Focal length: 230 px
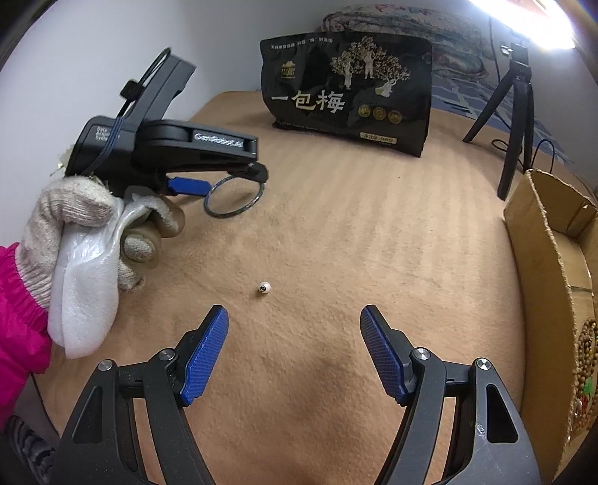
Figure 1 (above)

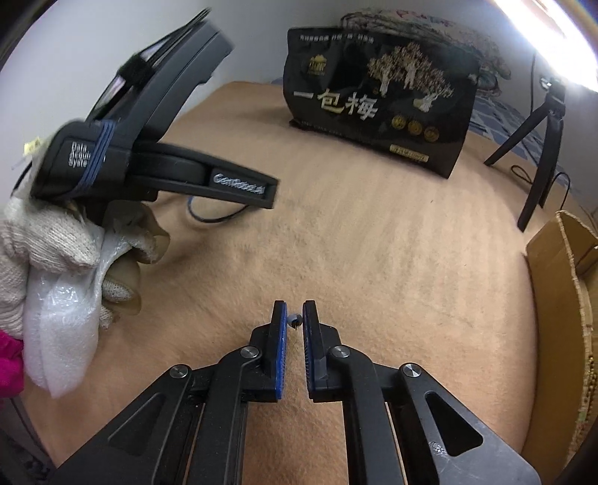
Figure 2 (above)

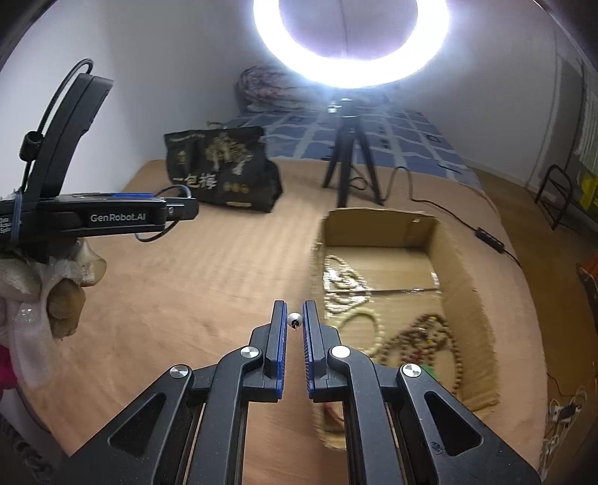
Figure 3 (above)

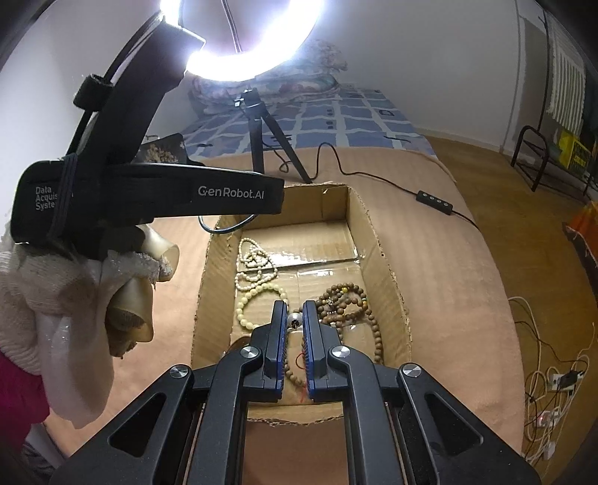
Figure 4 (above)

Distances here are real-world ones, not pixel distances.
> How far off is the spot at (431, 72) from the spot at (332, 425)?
1.769 m.
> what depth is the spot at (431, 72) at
0.972 m.
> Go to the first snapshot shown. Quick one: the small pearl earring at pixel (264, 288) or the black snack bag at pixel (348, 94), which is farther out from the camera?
The black snack bag.
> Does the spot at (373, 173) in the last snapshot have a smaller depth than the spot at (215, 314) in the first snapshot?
Nope.
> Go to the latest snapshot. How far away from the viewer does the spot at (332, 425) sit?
0.162 m.
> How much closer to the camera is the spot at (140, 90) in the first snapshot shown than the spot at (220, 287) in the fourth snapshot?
0.143 m.
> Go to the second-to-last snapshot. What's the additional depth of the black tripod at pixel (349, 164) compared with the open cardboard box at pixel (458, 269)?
0.096 m.
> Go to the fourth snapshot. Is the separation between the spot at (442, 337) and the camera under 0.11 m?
Nope.
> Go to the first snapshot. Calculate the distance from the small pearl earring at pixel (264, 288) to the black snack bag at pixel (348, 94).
0.247 m.
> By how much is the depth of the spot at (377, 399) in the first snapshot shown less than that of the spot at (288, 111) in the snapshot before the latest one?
0.849 m.
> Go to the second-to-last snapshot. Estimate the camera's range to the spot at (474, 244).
0.319 m.
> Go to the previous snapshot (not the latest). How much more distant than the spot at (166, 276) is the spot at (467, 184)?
0.155 m.
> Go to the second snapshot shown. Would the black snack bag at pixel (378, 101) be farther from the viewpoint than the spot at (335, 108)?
Nope.
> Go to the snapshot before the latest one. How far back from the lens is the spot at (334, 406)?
0.164 m.
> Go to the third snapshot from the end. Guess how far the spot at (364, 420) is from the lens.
0.043 m.
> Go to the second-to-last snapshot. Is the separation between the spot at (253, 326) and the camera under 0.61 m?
Yep.
